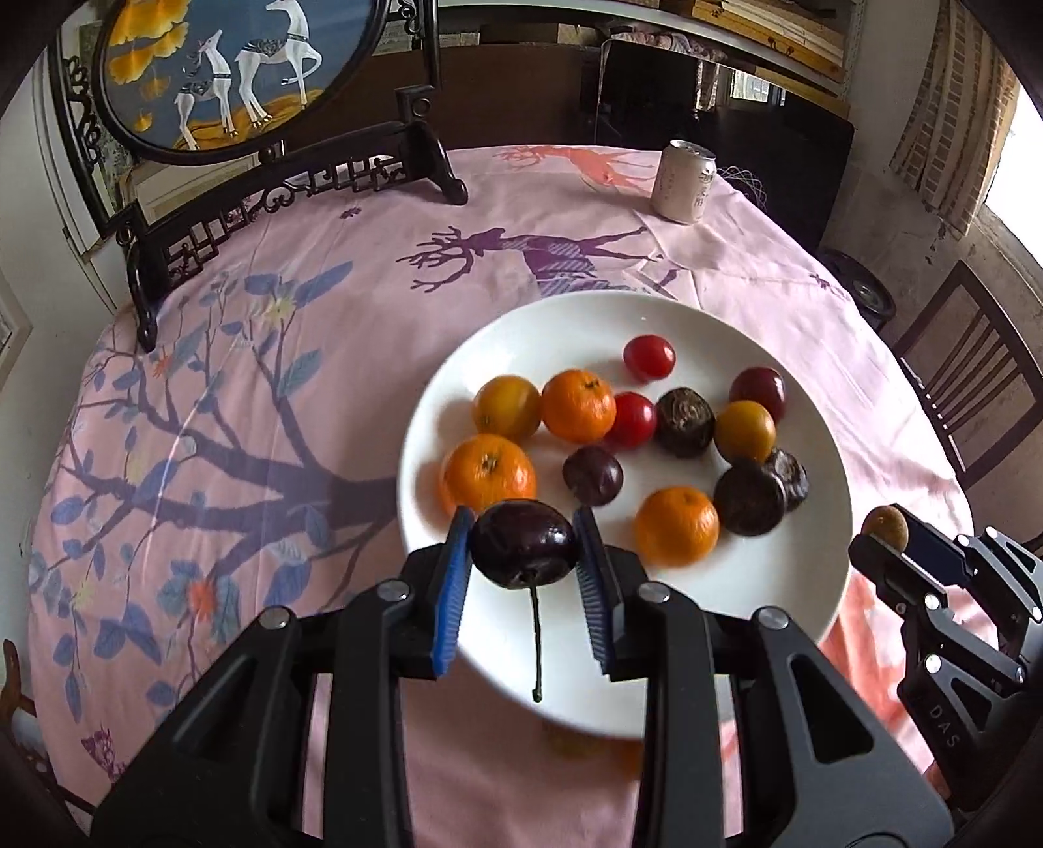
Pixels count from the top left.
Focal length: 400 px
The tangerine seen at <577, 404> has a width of 36 millimetres.
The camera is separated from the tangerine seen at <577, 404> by 186 millimetres.
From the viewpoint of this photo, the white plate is 174 millimetres away.
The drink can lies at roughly 344 millimetres from the camera.
